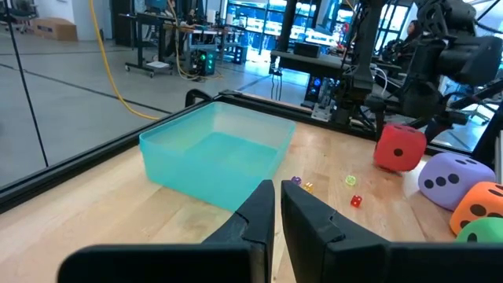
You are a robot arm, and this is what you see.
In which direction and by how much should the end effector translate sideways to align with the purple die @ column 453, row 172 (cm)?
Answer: right by 32.2 cm
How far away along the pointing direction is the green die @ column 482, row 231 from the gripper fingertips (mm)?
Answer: about 134 mm
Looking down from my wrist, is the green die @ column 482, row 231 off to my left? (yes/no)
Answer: no
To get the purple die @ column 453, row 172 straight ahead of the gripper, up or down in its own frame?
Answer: down
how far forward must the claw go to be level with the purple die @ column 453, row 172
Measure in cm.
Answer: about 28.5 cm
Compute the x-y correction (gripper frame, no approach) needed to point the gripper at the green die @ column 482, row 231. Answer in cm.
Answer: right by 24.4 cm and down by 13.1 cm
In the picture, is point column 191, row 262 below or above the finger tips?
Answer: below
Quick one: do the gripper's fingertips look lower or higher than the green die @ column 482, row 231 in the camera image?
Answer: higher
